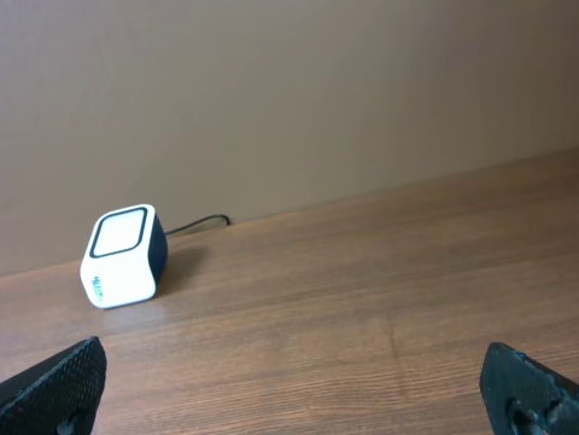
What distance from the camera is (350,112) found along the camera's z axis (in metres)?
0.57

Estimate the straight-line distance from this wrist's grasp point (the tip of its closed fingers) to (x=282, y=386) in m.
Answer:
0.25

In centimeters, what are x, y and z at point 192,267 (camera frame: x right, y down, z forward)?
(-13.5, 7.0, 54.8)

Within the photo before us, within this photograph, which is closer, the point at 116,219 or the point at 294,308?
the point at 294,308

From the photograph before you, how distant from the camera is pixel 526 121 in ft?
1.92

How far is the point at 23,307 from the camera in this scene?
0.56m

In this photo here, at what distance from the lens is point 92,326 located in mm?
473

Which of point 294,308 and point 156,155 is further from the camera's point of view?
point 156,155

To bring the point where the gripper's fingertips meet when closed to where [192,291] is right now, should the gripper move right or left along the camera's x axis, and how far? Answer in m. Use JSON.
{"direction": "left", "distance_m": 0.122}

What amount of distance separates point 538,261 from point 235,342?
315 mm

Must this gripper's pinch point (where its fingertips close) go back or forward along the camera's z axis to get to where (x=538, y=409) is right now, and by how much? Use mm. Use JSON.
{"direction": "back", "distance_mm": 22}

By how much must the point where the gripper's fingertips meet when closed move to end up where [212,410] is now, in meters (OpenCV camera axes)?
(-0.063, 0.123, 0.225)

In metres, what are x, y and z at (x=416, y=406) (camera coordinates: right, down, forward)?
(0.092, 0.136, 0.280)

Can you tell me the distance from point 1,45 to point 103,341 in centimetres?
41.5

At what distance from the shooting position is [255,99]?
56.1 centimetres

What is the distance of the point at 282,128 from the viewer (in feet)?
1.90

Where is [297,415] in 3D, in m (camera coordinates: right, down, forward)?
(0.006, 0.150, 0.297)

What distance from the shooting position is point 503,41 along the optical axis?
534 millimetres

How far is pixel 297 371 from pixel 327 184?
0.34 metres

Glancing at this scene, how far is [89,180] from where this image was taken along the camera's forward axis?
609mm

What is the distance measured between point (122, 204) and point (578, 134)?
723 mm

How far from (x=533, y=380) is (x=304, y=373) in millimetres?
279

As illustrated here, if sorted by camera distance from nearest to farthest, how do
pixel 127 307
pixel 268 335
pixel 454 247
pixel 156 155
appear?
pixel 268 335, pixel 454 247, pixel 127 307, pixel 156 155

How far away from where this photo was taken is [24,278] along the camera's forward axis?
2.140 feet

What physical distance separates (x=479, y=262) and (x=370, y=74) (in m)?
0.30

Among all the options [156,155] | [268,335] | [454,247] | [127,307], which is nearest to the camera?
[268,335]
